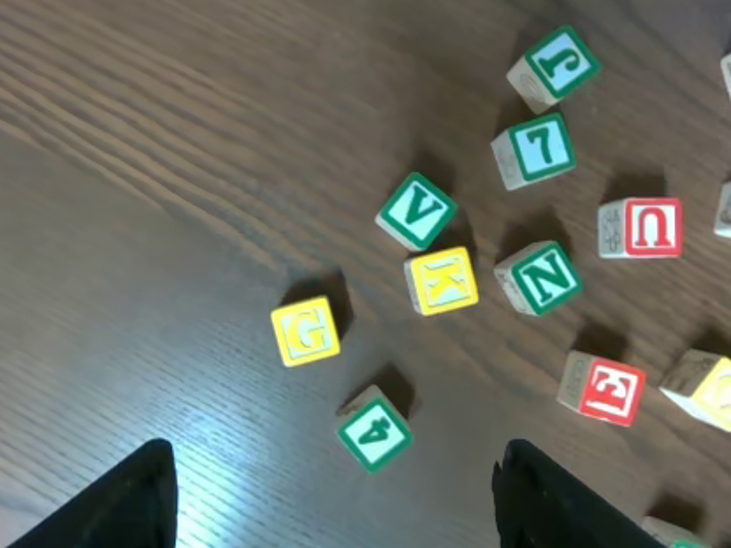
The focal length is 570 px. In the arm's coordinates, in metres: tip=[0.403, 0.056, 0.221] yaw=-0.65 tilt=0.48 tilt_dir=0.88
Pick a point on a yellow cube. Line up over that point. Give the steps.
Yellow cube: pixel (304, 331)
Spot straight below the gripper: (318, 347)
Error right in the picture: about -0.007 m
Error up in the picture: about 0.008 m
Picture right, in the arm's axes = (cos(yaw), sin(yaw)) = (cos(-0.65), sin(-0.65)) = (0.796, -0.605)
Picture up, in the arm's axes = (-sin(yaw), cos(yaw)) = (0.605, 0.796)
Move = error right * picture right + error up * picture up = -0.007 * (0.796, -0.605) + 0.008 * (0.605, 0.796) = (-0.001, 0.011) m
Goal = tip + move = (0.403, 0.056) + (-0.001, 0.011) = (0.402, 0.067) m
Length of the move = sqrt((-0.001)^2 + 0.011^2) = 0.011 m
Already lined up (within 0.02 m)? 0.011 < 0.02, so yes
